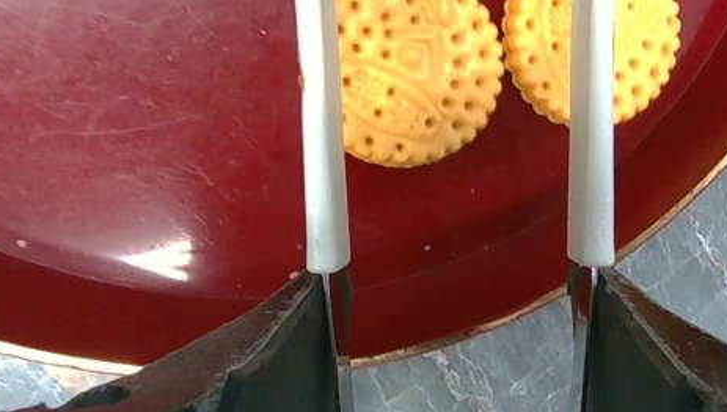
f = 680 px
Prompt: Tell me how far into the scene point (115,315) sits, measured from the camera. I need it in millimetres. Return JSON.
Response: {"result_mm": 163}

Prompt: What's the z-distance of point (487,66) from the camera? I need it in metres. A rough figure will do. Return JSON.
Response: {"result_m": 0.16}

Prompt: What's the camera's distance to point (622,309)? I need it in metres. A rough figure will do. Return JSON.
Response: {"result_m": 0.10}

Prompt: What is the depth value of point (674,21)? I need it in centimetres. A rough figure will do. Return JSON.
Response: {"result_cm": 17}

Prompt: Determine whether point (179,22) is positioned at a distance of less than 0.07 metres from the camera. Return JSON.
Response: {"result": false}

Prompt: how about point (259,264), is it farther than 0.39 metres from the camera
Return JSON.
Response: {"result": false}

